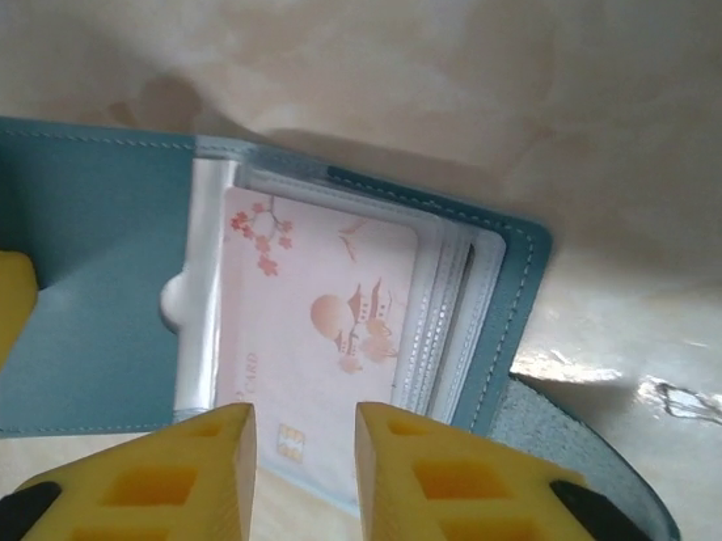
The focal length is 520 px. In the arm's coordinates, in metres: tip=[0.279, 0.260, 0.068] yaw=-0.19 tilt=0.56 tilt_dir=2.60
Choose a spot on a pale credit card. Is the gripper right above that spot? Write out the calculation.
Pale credit card: at (316, 278)
Where the gripper would land: (399, 327)
Error right in the image ≈ -0.021 m
Error up in the image ≈ 0.010 m
Image right, in the arm's axes = (cos(yaw), sin(yaw)) = (cos(-0.19), sin(-0.19)) = (0.982, -0.189)
Image up, in the arm's axes = (-sin(yaw), cos(yaw)) = (0.189, 0.982)
Move = error right * image right + error up * image up = -0.021 * (0.982, -0.189) + 0.010 * (0.189, 0.982) = (-0.019, 0.014) m
New position = tip + move = (0.279, 0.260) + (-0.019, 0.014) = (0.260, 0.274) m
Distance to move = sqrt((-0.019)^2 + 0.014^2) = 0.024 m
Lined up (within 0.02 m)? 0.024 >= 0.02, so no
